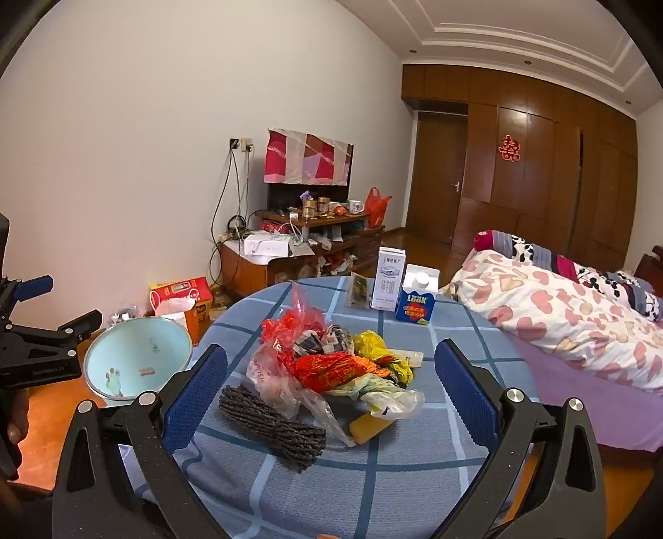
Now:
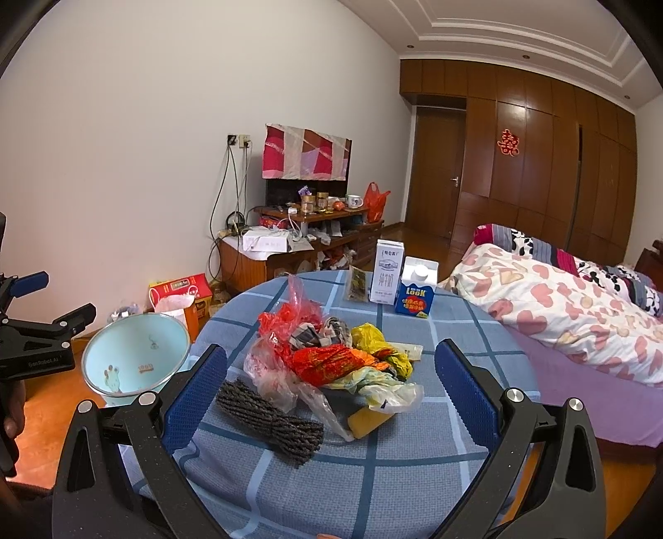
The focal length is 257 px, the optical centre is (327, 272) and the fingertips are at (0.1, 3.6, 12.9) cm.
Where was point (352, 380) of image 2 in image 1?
[354, 387]
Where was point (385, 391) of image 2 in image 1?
[387, 397]
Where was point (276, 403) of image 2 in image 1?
[279, 409]
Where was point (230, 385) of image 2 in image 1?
[234, 391]
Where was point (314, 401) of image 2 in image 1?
[316, 407]
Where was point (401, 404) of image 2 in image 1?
[402, 411]
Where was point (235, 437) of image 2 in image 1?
[239, 442]
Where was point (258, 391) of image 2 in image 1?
[261, 396]
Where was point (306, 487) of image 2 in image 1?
[308, 492]
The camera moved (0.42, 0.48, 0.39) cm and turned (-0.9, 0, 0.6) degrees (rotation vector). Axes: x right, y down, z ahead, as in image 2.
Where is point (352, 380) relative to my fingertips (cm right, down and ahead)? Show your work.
In image 1: (354, 387)
Lens distortion: small
Without the rotation = (354, 387) rotated by (0.9, 0, -0.6) degrees = (355, 382)
Parallax in x = 355 − 352 = 3 px, too small to triangulate
Estimated depth ≈ 26.4 cm
Right of the camera ≈ 2.7 cm
Down from the camera ≈ 11.9 cm
Offset = (right, down, depth) − fingertips = (2.7, 11.9, 26.4) − (0.1, 3.6, 12.9) = (2.6, 8.3, 13.5) cm
Is that point where the fingertips would close? no
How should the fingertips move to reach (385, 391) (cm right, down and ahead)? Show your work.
In image 1: (387, 397)
Lens distortion: too large to triangulate
Estimated depth ≈ 23.9 cm
Right of the camera ≈ 6.0 cm
Down from the camera ≈ 12.2 cm
Offset = (right, down, depth) − fingertips = (6.0, 12.2, 23.9) − (0.1, 3.6, 12.9) = (5.9, 8.6, 11.0) cm
Is that point where the fingertips would close? no
